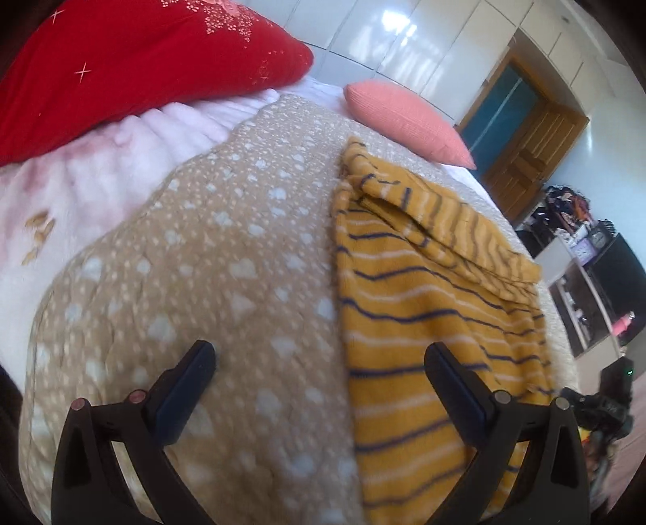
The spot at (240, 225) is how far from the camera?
168 millimeters
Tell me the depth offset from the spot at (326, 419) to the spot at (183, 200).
49 millimeters
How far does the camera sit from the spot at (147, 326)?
95 millimeters
